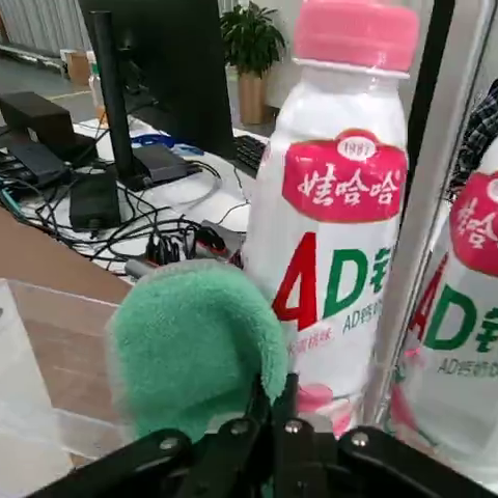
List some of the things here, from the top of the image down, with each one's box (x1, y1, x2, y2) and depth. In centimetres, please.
- white bottle: [243, 0, 418, 434]; 13.3 cm
- black computer monitor: [80, 0, 234, 190]; 76.7 cm
- black keyboard: [234, 135, 266, 173]; 103.5 cm
- black power adapter: [70, 172, 121, 231]; 74.0 cm

